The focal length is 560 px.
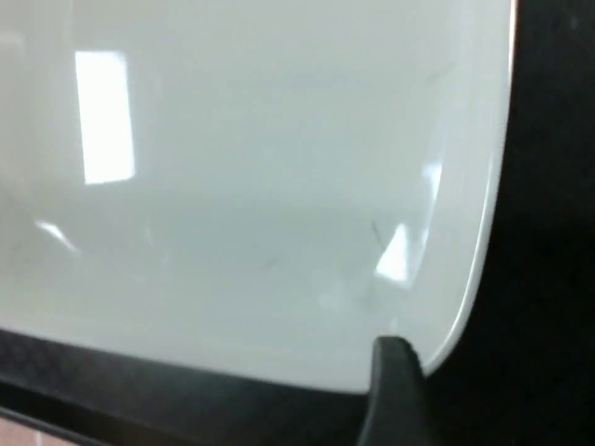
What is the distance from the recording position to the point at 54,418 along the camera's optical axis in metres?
0.258

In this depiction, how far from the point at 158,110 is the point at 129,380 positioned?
0.384ft

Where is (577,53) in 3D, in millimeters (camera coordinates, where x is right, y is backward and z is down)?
(71, -144, -43)

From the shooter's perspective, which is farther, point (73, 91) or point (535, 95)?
point (73, 91)

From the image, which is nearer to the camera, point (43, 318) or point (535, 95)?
point (535, 95)

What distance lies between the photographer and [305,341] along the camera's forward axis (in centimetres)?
18.1

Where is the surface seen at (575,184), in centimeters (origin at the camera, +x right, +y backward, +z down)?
(7.4, -15.2, -1.0)

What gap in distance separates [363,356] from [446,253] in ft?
0.135

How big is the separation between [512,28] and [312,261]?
0.089m

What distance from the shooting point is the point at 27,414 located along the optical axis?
0.862ft

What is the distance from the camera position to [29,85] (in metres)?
0.229

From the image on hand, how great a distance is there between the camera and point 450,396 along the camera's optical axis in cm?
17.7

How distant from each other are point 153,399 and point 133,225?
0.250 ft

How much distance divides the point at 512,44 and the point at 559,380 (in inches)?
3.74

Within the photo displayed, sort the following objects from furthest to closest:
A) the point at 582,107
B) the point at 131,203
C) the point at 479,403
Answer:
the point at 131,203 → the point at 479,403 → the point at 582,107

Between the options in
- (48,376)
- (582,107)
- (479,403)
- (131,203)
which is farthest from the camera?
(48,376)

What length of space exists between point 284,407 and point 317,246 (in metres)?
0.067

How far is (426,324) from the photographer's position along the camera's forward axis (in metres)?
0.168

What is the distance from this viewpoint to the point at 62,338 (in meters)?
0.218

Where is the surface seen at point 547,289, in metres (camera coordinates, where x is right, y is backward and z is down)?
(0.071, -0.160, 0.019)

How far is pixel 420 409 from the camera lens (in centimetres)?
8.6

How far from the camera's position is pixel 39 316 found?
22.4cm

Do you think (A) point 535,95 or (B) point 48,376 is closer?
(A) point 535,95
